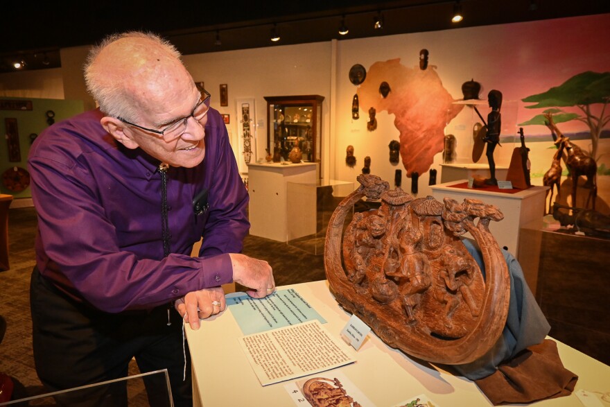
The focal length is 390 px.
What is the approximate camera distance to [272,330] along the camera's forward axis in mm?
1221

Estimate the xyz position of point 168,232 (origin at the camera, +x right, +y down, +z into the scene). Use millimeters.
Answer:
(-466, 100, 1343)

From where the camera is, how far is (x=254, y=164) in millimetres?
5254

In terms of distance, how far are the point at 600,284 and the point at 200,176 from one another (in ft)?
11.7

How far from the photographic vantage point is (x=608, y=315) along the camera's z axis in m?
2.94

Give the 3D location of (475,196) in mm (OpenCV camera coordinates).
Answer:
(1325, -54, 3045)

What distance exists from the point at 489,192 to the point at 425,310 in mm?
2192

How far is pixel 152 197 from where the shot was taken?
129cm

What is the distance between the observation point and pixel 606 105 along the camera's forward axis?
5.25 metres

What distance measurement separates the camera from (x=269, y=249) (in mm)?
4883

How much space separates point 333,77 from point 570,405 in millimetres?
6597

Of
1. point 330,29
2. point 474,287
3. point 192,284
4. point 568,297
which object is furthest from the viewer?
point 330,29

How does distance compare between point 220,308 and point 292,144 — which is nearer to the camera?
point 220,308

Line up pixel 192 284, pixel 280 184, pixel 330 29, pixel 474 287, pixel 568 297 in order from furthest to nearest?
pixel 330 29
pixel 280 184
pixel 568 297
pixel 192 284
pixel 474 287

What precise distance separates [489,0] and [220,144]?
4783mm

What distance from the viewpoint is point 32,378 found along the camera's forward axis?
230cm

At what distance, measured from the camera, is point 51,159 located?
1091 millimetres

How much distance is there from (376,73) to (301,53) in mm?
1496

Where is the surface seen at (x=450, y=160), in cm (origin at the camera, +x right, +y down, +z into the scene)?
(207, -61, 560)

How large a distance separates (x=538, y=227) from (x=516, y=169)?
1.71 feet

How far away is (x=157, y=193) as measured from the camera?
130 cm

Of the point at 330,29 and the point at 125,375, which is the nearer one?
the point at 125,375
